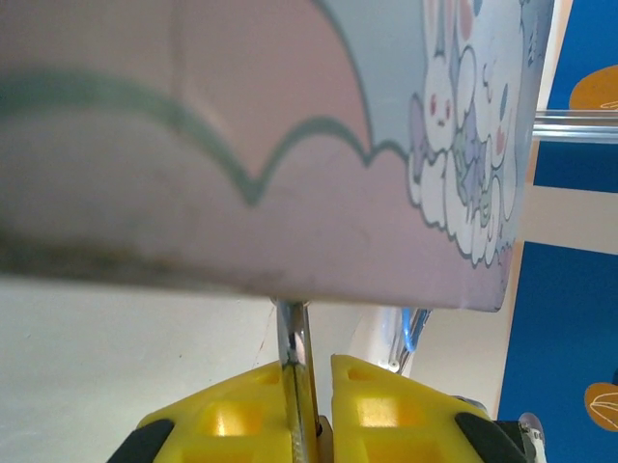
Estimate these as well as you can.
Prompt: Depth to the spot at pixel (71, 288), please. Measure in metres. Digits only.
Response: 0.089

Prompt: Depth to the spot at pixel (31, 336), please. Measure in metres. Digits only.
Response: 0.083

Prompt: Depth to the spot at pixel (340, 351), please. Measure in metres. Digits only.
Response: 0.268

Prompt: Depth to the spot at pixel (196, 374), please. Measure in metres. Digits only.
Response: 0.135

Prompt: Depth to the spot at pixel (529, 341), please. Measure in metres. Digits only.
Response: 0.584

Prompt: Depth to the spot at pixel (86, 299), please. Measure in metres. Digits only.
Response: 0.093

